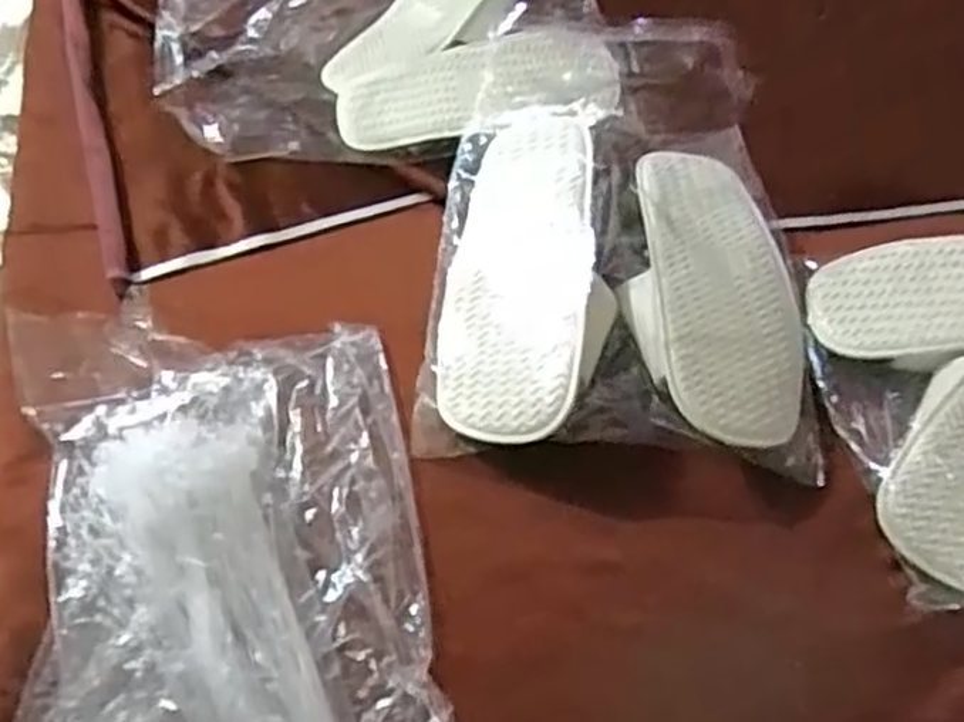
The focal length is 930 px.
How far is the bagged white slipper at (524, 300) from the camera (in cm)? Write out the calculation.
Edges: (562, 115), (504, 445)
Real span across the view ~ 24.0 cm
Span in pixels = sqrt((562 - 504)**2 + (445 - 115)**2) = 335 px
Depth = focal length * real span / span in pixels = 930 * 24.0 / 335 = 66.6 cm
